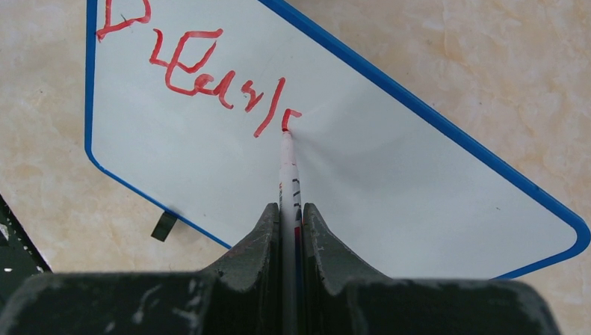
> Which is at a greater distance from the camera, point [555, 10] or point [145, 103]?
Of point [555, 10] and point [145, 103], the one farther from the camera is point [555, 10].
> Tell me: point [302, 172] or point [400, 40], which is nearer the camera?
Of point [302, 172] and point [400, 40], the one in front from the camera's view is point [302, 172].
> What depth does the camera see point [205, 12] at?
The camera sees point [205, 12] at a depth of 16.1 centimetres.
> Compute the depth of point [66, 256] in camera coordinates.
From where the picture was taken, point [66, 256] is about 30.8 centimetres away.
> In this picture, how far from the camera is point [18, 199]?
Point [18, 199] lies at roughly 30.3 centimetres from the camera.
> Using depth, how far is point [145, 103] from point [302, 172]?
Measured in 3D, the distance from point [145, 103] to point [302, 172] is 11.6 centimetres.
